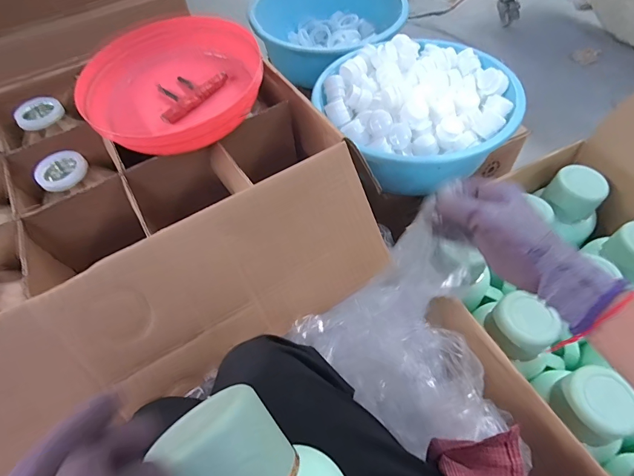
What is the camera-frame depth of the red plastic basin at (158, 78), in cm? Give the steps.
Opposite edges: (75, 82), (261, 82)
Real size parallel to the image plane: about 25.0 cm
Size in pixels = 261 - 75 = 186 px
Focal length: about 390 px
Distance from the camera = focal length * real size / size in pixels = 390 * 25.0 / 186 = 52.4 cm
